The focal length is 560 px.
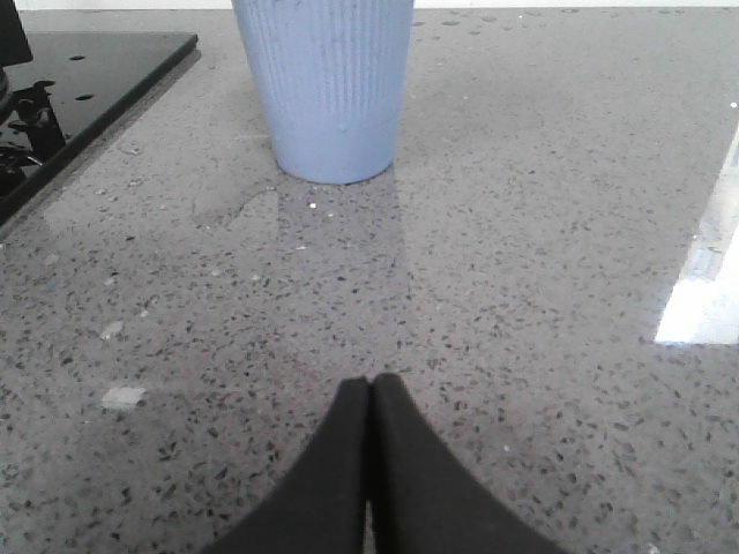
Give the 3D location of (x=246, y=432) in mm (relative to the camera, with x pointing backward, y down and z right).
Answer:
(-153, 45, -34)

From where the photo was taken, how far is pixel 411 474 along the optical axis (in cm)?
7.8

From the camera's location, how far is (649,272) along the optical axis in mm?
204

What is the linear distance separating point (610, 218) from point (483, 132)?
95mm

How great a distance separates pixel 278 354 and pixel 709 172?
0.704ft

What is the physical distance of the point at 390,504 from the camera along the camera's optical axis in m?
0.076

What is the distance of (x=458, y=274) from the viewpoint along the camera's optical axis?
20.5 centimetres

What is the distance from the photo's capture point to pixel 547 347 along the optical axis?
6.90 inches

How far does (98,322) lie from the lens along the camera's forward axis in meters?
0.188

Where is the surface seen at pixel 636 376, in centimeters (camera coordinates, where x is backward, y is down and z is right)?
(-16.6, 3.2, 7.6)

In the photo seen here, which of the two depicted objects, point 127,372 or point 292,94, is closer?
point 127,372

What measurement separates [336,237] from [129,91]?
0.196m

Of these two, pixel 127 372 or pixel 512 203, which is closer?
pixel 127 372

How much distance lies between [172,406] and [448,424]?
0.077 meters

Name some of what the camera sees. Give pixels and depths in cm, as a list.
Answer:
- light blue ribbed cup (328, 81): 21.9 cm
- grey speckled bench (554, 230): 22.7 cm

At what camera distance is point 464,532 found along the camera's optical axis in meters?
0.064

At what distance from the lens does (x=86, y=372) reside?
17.1 centimetres

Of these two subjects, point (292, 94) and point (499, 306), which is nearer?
point (499, 306)
